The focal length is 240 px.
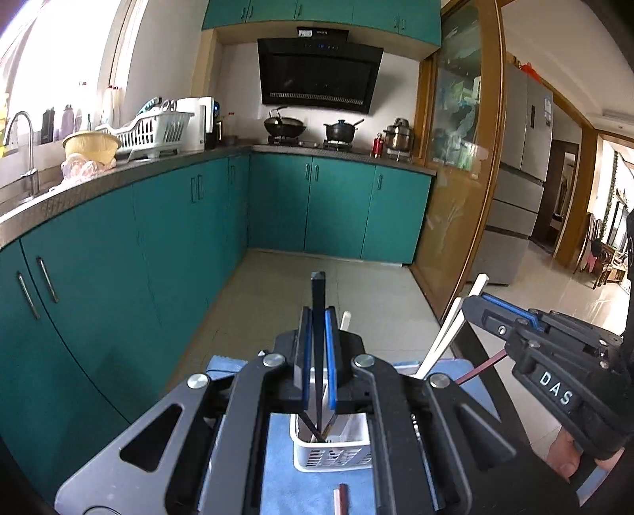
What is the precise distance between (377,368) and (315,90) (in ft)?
6.775

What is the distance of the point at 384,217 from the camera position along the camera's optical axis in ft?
5.592

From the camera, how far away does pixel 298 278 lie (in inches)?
62.23

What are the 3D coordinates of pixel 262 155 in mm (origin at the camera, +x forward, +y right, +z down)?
(1530, -370, -648)

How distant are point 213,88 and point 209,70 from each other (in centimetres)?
22.2

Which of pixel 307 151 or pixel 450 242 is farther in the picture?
pixel 307 151

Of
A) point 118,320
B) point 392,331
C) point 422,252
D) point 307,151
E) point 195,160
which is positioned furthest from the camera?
point 422,252

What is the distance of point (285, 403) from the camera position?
0.216ft

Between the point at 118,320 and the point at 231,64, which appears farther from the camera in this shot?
the point at 231,64

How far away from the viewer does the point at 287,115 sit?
5.971 feet

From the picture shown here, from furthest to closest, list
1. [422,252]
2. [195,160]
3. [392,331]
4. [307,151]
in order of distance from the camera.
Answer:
[422,252], [307,151], [392,331], [195,160]

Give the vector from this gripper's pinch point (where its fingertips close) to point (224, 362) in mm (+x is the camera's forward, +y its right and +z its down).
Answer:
(256, -168, 166)

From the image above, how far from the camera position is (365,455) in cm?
19.3

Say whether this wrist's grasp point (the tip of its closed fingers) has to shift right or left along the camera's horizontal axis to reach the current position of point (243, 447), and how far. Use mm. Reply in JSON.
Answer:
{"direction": "left", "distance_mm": 17}

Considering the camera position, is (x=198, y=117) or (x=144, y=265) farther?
(x=198, y=117)

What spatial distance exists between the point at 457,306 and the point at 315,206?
5.017ft

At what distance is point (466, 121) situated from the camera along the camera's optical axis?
3.647 feet

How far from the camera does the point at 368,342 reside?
1142 millimetres

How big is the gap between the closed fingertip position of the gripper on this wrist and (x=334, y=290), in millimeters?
1399

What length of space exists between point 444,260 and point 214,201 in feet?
4.436

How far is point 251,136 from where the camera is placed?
1897mm

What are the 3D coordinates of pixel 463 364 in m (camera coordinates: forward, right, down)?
(0.413, 0.311, 0.240)

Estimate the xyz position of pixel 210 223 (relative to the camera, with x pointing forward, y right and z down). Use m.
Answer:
(1.088, -0.512, -0.136)

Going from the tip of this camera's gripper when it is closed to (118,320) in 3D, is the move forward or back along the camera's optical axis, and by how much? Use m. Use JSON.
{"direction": "forward", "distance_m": 0.351}

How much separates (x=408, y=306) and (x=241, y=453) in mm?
1550

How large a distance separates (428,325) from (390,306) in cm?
26.9

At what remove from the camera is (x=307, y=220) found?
1732 mm
